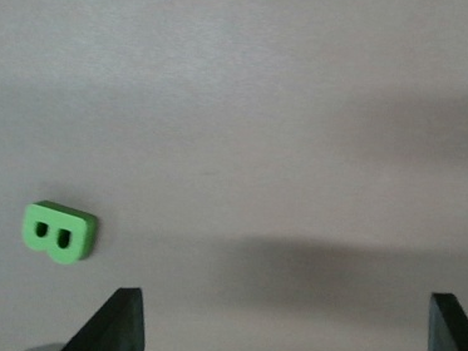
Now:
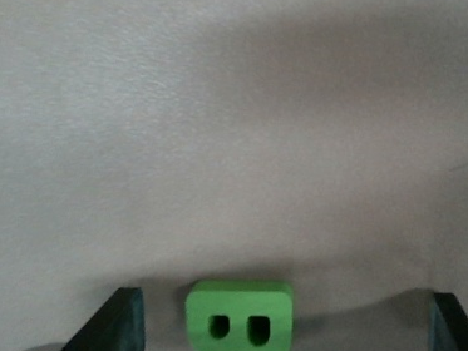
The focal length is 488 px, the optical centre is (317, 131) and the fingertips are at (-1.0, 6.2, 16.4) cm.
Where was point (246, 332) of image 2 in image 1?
[56, 238]
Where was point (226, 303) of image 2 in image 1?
[47, 216]
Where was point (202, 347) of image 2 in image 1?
[27, 240]
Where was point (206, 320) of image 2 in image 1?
[33, 223]
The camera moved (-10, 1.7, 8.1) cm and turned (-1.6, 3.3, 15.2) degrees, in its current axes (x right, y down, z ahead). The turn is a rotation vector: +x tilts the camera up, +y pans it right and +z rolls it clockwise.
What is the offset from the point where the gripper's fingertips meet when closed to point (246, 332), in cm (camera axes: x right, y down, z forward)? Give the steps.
In image 1: (56, 238)
Lens distortion: small
Without the rotation = (56, 238) rotated by (1.6, -3.3, -15.2) degrees = (58, 297)
Parallax in x = 58 - 246 = -188 px
Pixels from centre = 58 - 317 = -259 px
Depth = (focal length * move right - pixels from centre * move ahead) / parallax = (488 * (-10) - (-259) * 8.1) / (-188) = (-4880 - (-2097.9)) / (-188) = -2782.1 / (-188) = 14.8 cm
Right of the camera = (x - centre x) * depth / focal length = (246 - 317) * 14.8 / 488 = -2.2 cm
Down from the camera = (y - centre y) * depth / focal length = (332 - 131) * 14.8 / 488 = 6.1 cm
Offset = (right, down, depth) - fingertips = (-2.2, 6.1, 14.8) - (-1.0, 6.2, 16.4) = (-1.2, -0.1, -1.6) cm
Between the fingers? yes
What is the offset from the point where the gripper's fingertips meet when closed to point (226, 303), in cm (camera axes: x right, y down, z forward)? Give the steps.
In image 1: (47, 216)
Lens distortion: small
Without the rotation = (47, 216) rotated by (1.6, -3.3, -15.2) degrees = (43, 278)
Parallax in x = 43 - 226 = -183 px
Pixels from centre = 43 - 317 = -274 px
Depth = (focal length * move right - pixels from centre * move ahead) / parallax = (488 * (-10) - (-274) * 8.1) / (-183) = (-4880 - (-2219.4)) / (-183) = -2660.6 / (-183) = 14.5 cm
Right of the camera = (x - centre x) * depth / focal length = (226 - 317) * 14.5 / 488 = -2.7 cm
Down from the camera = (y - centre y) * depth / focal length = (303 - 131) * 14.5 / 488 = 5.1 cm
Offset = (right, down, depth) - fingertips = (-2.7, 5.1, 14.5) - (-1.0, 6.2, 16.4) = (-1.7, -1.1, -1.9) cm
Between the fingers? maybe
